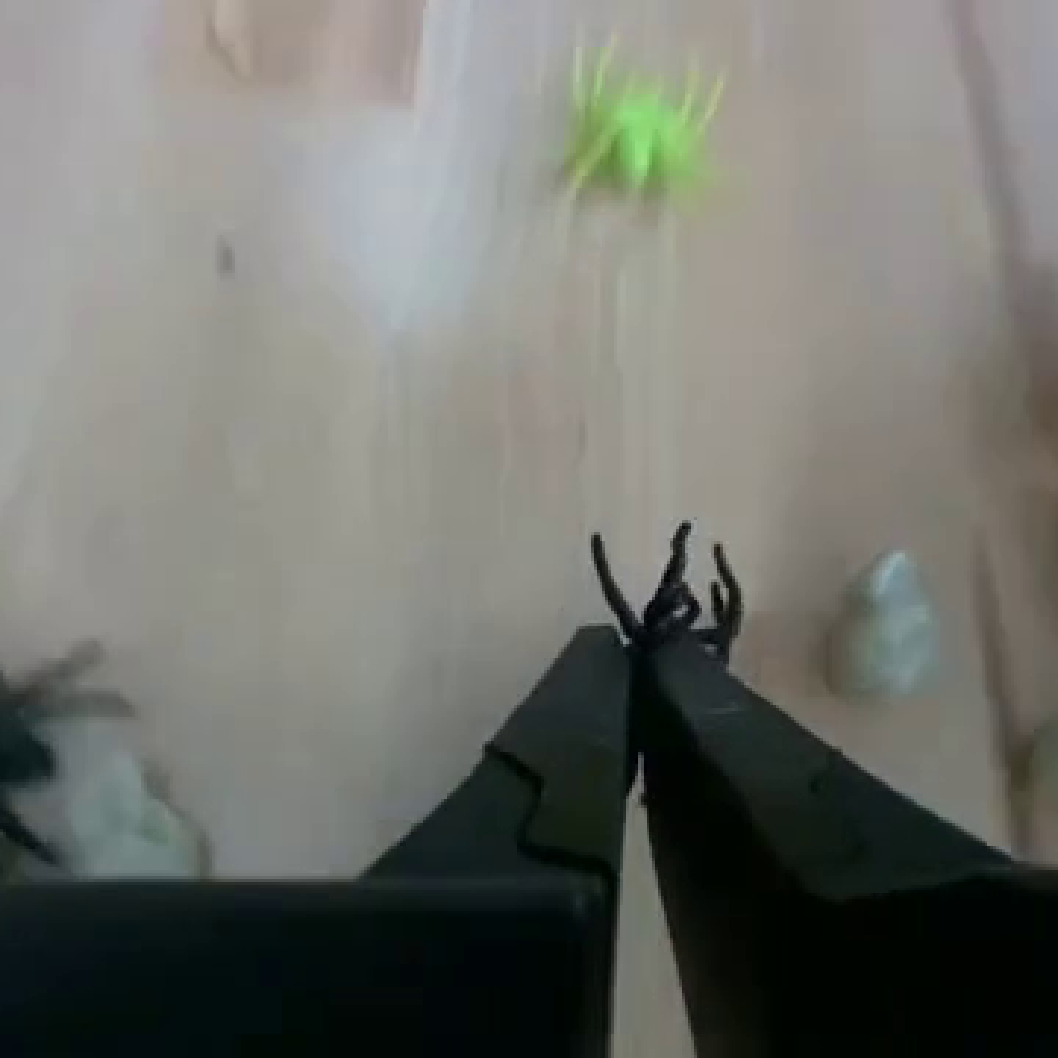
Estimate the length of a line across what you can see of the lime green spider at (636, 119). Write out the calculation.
True size ≈ 2.2 cm
Edges: (578, 118), (711, 122)
Size in pixels = √((711 − 578)² + (122 − 118)²) = 133 px
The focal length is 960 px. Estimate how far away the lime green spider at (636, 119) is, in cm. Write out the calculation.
Distance from the camera = focal length × true size ÷ size in pixels = 960 × 2.2 ÷ 133 = 15.9 cm
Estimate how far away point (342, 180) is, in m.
0.146
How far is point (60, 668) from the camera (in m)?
0.115
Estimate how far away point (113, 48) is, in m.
0.148
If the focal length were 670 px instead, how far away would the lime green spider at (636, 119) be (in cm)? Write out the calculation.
Distance from the camera = focal length × true size ÷ size in pixels = 670 × 2.2 ÷ 133 = 11.1 cm
